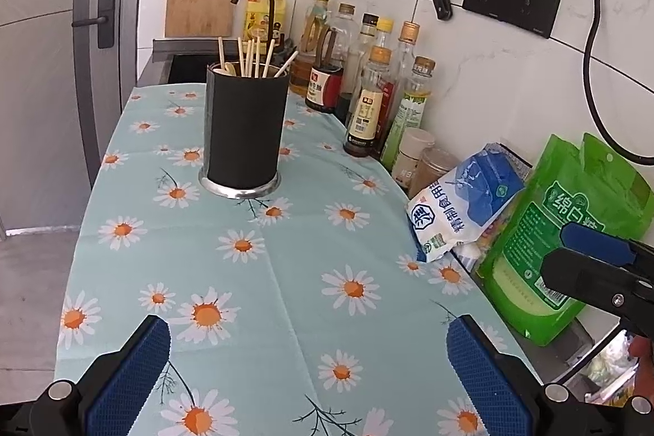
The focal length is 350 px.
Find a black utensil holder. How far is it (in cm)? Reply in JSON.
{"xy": [245, 109], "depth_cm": 39.4}
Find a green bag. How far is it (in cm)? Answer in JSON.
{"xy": [585, 185], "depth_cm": 28.0}
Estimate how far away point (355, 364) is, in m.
0.295
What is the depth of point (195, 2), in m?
1.028
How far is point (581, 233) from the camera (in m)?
0.187
